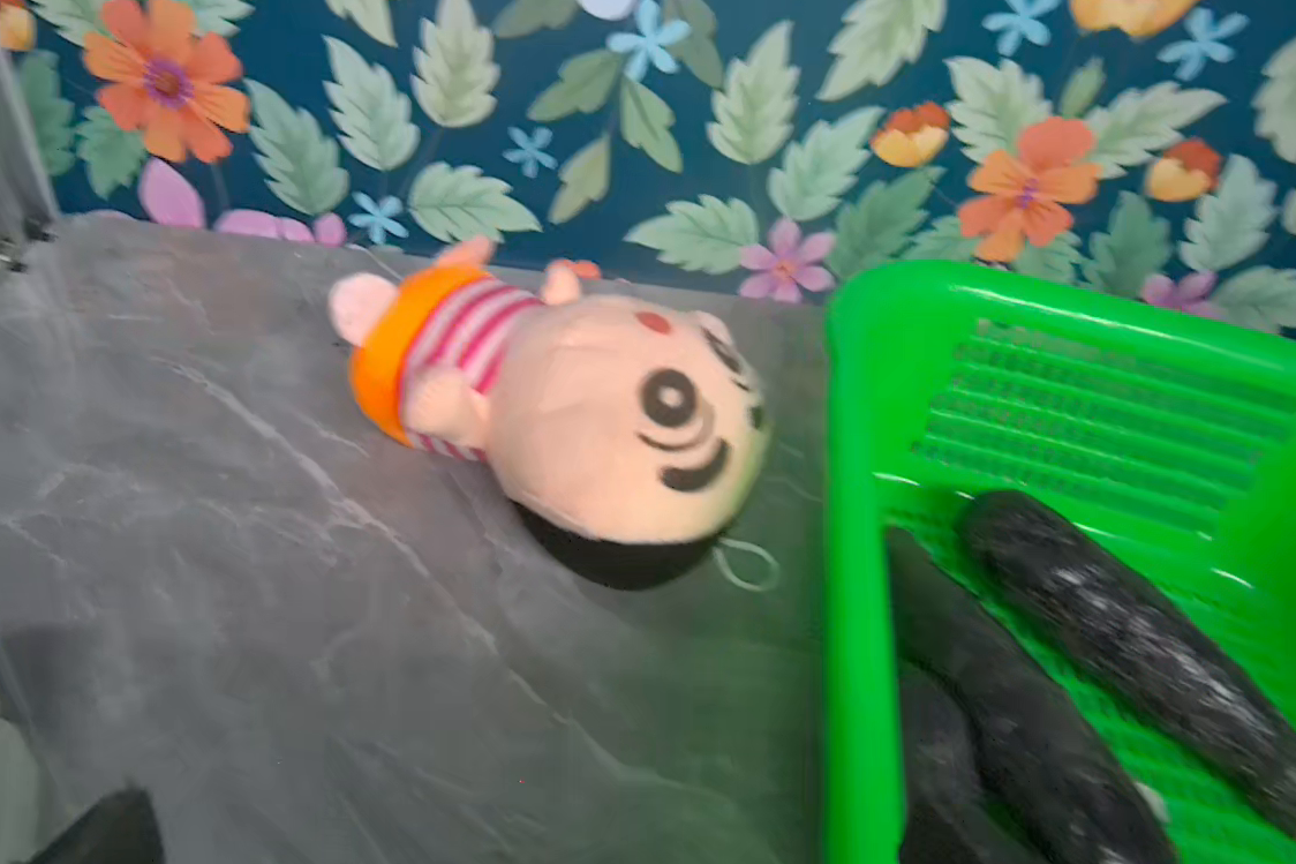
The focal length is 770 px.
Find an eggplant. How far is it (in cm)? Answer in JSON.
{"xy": [1101, 611], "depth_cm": 29.1}
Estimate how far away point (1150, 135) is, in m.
0.425
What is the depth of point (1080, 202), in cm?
45.1
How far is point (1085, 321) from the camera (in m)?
0.324
